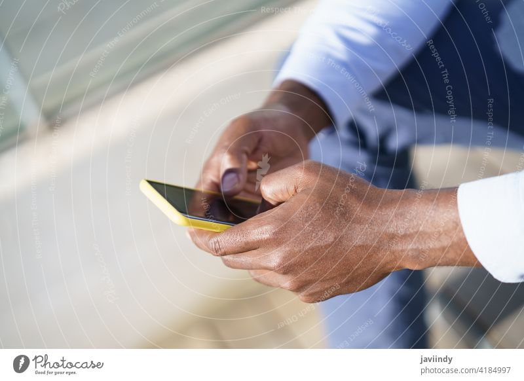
### Could you work out the distance between the smartphone at pixel column 199, row 206 and the yellow phone case at pixel column 177, row 213, in cm? Leave out the unit.
6.9

### What distance is the smartphone at pixel column 199, row 206 from the camera at, in cm? Leave out the unit.
66.7

